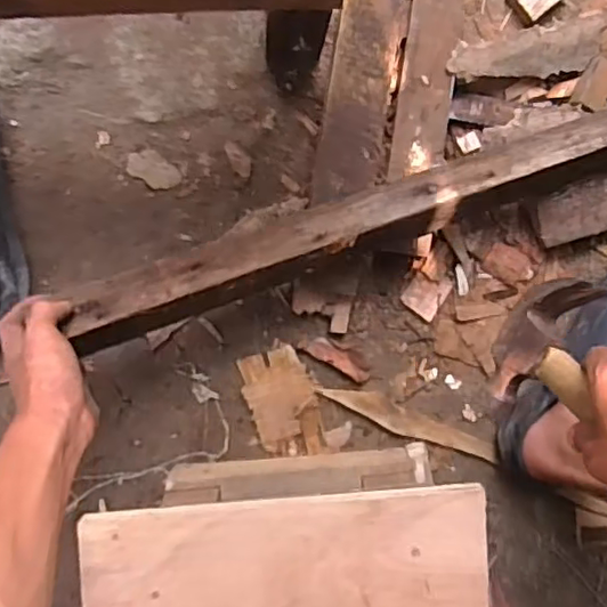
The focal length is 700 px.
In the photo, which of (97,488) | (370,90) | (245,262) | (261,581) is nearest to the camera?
(261,581)

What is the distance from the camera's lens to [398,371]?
75.3 centimetres

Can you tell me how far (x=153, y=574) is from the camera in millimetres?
499

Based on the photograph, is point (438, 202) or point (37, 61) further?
point (37, 61)

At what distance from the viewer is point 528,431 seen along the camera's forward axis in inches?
27.41

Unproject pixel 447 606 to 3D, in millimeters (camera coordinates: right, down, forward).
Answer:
(103, 212, 500)

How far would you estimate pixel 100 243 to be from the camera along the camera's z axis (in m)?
0.722

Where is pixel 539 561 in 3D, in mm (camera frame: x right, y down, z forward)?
(259, 280, 764)

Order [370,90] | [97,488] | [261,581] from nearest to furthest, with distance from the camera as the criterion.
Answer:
[261,581] < [370,90] < [97,488]

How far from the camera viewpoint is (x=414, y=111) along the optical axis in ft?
2.309

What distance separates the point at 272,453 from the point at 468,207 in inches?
13.17

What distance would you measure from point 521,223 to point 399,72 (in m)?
0.213

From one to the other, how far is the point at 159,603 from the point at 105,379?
288 mm

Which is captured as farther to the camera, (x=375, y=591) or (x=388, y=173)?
(x=388, y=173)

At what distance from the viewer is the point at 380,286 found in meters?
0.751

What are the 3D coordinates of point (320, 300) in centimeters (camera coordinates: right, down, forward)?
(1.9, -0.4, 72.0)

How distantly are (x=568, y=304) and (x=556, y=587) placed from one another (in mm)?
423

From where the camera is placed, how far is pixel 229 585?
49.6 centimetres

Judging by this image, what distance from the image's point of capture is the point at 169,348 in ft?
2.423

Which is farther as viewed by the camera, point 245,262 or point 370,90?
point 370,90

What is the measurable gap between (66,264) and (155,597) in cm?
36.0

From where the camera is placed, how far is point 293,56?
28.23 inches

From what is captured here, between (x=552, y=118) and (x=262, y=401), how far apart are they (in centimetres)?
43.5
